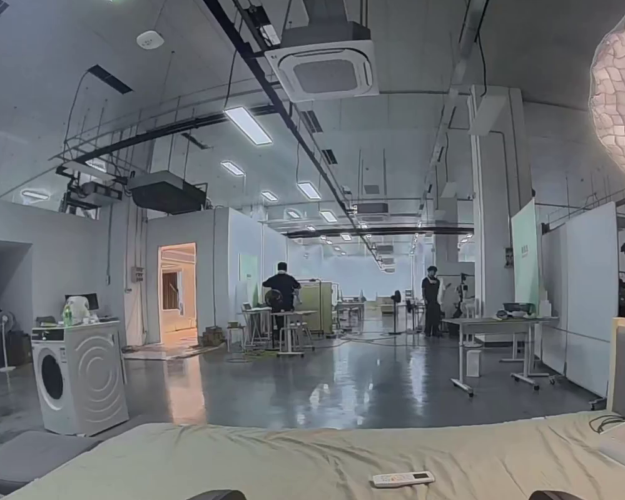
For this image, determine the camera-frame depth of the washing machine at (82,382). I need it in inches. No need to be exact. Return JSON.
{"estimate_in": 87}
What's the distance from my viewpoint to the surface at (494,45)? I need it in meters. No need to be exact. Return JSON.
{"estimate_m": 4.78}
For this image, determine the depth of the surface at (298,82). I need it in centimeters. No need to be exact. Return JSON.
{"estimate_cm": 375}
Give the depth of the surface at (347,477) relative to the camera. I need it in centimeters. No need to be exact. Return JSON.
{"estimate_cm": 79}
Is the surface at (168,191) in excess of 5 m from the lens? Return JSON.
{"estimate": true}
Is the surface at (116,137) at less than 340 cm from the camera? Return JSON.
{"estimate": false}
